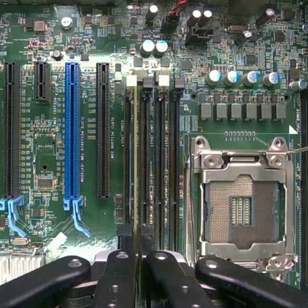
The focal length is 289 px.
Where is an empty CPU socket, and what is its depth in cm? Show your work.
Location: (240, 205)
Edge pixels: (242, 151), (245, 261)
Apparent span = √((245 − 242)² + (261 − 151)²) = 110 px
Physical span ≈ 7.6 cm
Depth = focal length × physical span / apparent span = 289 × 7.6 / 110 = 20.0 cm
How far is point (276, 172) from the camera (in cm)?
19.6
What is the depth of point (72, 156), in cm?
19.0
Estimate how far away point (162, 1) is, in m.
0.199
